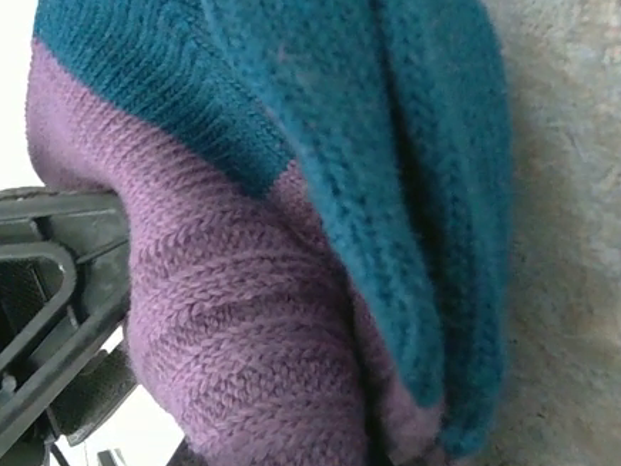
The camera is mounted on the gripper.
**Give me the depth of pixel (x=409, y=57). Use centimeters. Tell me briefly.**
The estimated depth of pixel (x=409, y=57) from the camera is 6.5 cm.

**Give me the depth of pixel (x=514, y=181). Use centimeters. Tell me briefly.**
The estimated depth of pixel (x=514, y=181) from the camera is 7.1 cm.

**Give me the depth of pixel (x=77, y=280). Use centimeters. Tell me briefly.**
The estimated depth of pixel (x=77, y=280) from the camera is 8.7 cm.

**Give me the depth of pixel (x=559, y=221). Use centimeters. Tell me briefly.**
The estimated depth of pixel (x=559, y=221) from the camera is 6.6 cm.

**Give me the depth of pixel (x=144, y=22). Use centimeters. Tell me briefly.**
The estimated depth of pixel (x=144, y=22) from the camera is 7.9 cm.

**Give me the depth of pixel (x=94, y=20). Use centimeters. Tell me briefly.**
The estimated depth of pixel (x=94, y=20) from the camera is 8.1 cm.

